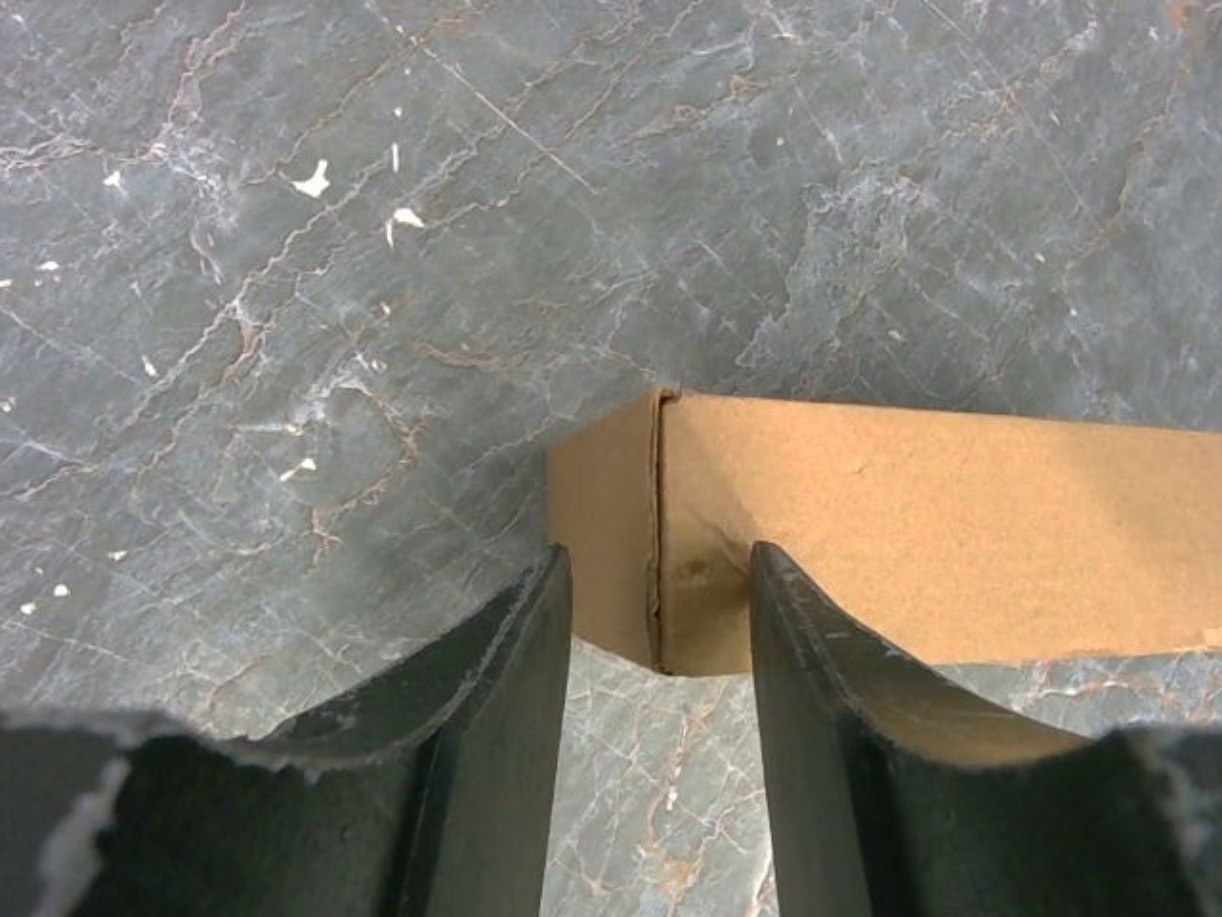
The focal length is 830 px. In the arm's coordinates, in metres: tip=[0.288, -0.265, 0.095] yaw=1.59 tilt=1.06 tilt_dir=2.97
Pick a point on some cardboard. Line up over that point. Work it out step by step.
Cardboard: pixel (1016, 539)
Where the gripper would land: (657, 564)
Error right in the image ≈ 0.074 m
Error up in the image ≈ 0.005 m
Image right, in the arm's axes = (cos(yaw), sin(yaw)) = (cos(1.59), sin(1.59)) = (-0.019, 1.000)
Image up, in the arm's axes = (-sin(yaw), cos(yaw)) = (-1.000, -0.019)
Move = error right * image right + error up * image up = 0.074 * (-0.019, 1.000) + 0.005 * (-1.000, -0.019) = (-0.006, 0.074) m
Goal = tip + move = (0.288, -0.265) + (-0.006, 0.074) = (0.282, -0.191) m
Length of the move = sqrt((-0.006)^2 + 0.074^2) = 0.074 m
Lined up already (within 0.02 m)? 0.074 >= 0.02, so no
